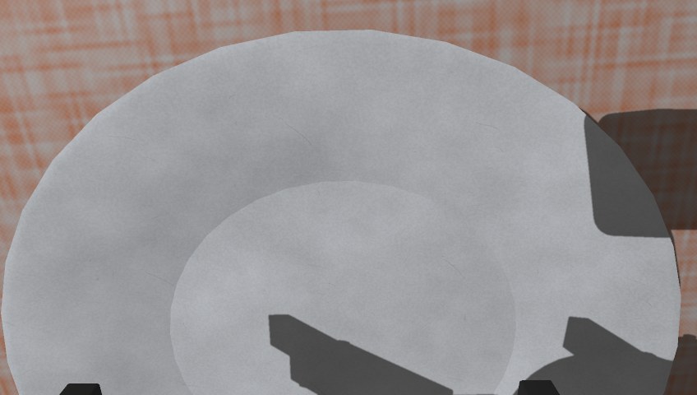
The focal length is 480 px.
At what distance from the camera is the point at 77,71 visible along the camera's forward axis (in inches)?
6.43

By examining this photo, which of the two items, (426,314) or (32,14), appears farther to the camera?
(426,314)

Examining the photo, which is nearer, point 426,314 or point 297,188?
point 297,188

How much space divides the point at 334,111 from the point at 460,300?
0.309ft

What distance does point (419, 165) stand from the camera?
6.66 inches

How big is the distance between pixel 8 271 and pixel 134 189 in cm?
5.1

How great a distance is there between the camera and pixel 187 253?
18.5 centimetres

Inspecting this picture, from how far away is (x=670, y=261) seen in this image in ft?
0.543

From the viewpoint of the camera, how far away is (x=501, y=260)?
0.187 metres

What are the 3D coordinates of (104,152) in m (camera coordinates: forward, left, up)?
(0.152, 0.077, 0.014)

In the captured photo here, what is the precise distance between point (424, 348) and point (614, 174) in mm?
101

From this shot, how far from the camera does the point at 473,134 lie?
15.8 cm

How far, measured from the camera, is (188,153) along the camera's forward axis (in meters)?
0.160

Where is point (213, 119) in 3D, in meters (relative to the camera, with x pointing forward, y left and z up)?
(0.153, 0.043, 0.025)

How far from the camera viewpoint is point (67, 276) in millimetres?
173

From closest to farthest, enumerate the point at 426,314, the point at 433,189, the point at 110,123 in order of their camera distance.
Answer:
the point at 110,123 → the point at 433,189 → the point at 426,314

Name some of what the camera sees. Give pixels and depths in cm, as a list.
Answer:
- plate (341, 234): 18.3 cm

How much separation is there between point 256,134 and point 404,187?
0.056m
